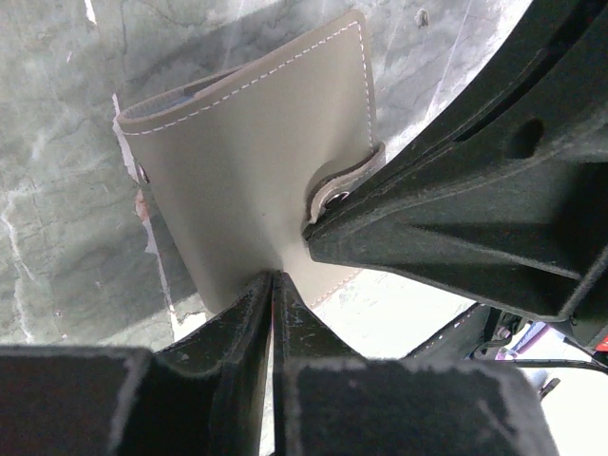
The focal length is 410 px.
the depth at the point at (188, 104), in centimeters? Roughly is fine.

About 10 centimeters.

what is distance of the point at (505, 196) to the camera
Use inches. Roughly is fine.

About 4 inches.

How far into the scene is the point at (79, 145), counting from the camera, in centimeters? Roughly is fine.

About 10 centimeters.

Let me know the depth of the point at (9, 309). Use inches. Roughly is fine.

About 4 inches.

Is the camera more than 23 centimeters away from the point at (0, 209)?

No.

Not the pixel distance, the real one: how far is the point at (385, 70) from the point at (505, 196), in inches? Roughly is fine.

About 3 inches.

